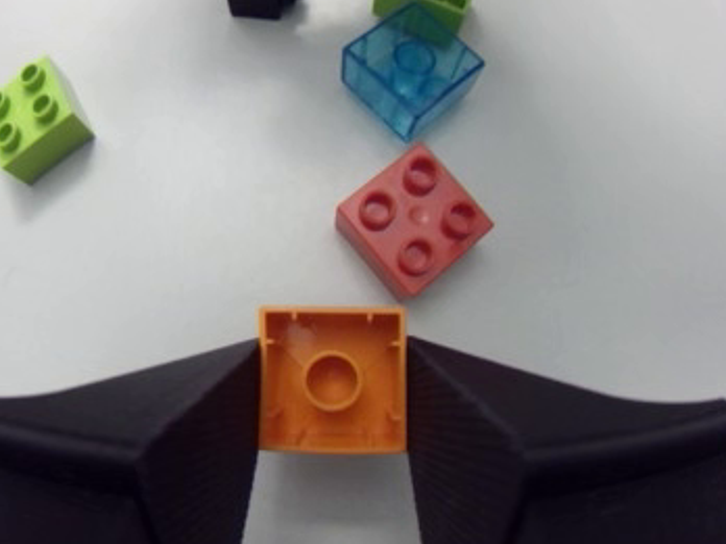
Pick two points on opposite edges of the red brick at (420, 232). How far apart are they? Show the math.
Real size ≈ 3.1 cm
Edges: (374, 177), (449, 266)
Size in pixels = √((449 - 374)² + (266 - 177)²) = 116 px
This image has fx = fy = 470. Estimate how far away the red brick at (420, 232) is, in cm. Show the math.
Distance from the camera = focal length × real size / size in pixels = 470 × 3.1 / 116 = 12.6 cm
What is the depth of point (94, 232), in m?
0.14
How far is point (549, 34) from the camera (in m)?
0.16
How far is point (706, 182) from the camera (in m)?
0.15
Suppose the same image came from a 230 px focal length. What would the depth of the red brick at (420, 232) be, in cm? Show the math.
Distance from the camera = focal length × real size / size in pixels = 230 × 3.1 / 116 = 6.1 cm
